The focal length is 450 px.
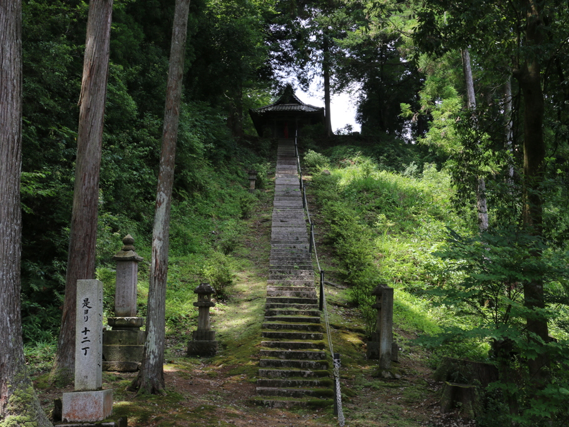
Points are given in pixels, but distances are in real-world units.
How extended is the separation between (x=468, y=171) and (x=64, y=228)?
8258mm

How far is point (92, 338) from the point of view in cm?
514

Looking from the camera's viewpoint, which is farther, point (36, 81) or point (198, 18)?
point (198, 18)

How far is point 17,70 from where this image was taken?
16.6 ft

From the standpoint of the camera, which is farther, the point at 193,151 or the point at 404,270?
the point at 193,151

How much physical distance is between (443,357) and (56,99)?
10639 mm

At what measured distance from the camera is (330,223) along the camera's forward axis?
663 inches

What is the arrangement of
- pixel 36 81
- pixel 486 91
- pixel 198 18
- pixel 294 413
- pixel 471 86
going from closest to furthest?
pixel 294 413
pixel 36 81
pixel 471 86
pixel 486 91
pixel 198 18

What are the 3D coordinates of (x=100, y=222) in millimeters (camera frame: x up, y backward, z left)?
(-211, -10590, 4271)

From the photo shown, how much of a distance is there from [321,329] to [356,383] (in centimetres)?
177

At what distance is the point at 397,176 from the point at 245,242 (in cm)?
975

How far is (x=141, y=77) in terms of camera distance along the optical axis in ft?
54.8

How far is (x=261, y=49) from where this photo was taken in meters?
25.1

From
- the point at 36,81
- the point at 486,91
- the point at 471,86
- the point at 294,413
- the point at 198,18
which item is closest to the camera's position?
the point at 294,413

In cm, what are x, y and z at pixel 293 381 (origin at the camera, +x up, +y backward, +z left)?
(-304, -819, -17)

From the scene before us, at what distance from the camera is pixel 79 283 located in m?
5.11

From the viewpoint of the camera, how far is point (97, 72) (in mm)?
7540

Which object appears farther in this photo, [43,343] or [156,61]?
[156,61]

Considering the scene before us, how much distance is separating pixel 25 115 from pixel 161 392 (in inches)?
284

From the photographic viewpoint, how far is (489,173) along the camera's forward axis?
8.80m

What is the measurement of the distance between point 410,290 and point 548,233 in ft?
20.6

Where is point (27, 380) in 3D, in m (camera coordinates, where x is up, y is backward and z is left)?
(-1.76, -4.83, 2.71)

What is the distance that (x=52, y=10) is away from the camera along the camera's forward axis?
11960mm
